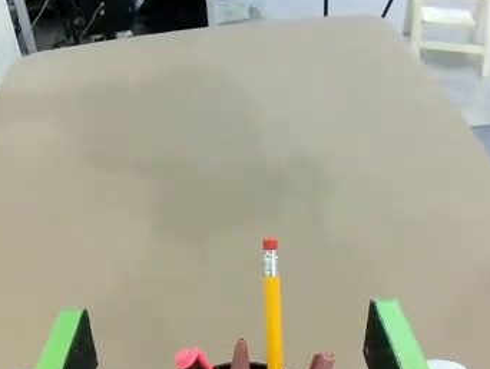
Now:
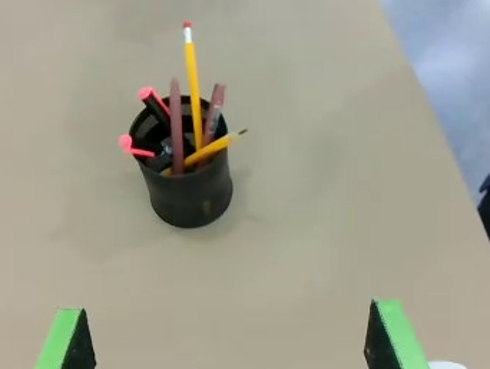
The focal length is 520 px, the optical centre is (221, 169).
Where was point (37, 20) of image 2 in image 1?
[56, 195]
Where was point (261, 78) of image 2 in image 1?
[364, 309]
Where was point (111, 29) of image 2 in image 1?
[150, 219]
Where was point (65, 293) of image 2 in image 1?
out of view
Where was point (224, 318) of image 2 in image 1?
out of view
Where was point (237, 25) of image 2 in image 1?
[327, 225]
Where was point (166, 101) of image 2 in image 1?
out of view
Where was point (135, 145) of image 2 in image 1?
out of view
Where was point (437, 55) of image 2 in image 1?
out of view
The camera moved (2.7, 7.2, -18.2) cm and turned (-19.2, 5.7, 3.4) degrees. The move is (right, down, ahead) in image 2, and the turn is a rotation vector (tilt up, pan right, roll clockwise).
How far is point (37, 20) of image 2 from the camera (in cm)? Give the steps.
Match in image 1: (56, 195)
Lens distortion: too large to triangulate
Depth by eye ≈ 66.2 cm
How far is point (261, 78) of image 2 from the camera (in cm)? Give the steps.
Match in image 1: (364, 309)
Lens distortion: too large to triangulate
Depth by eye ≈ 58.1 cm
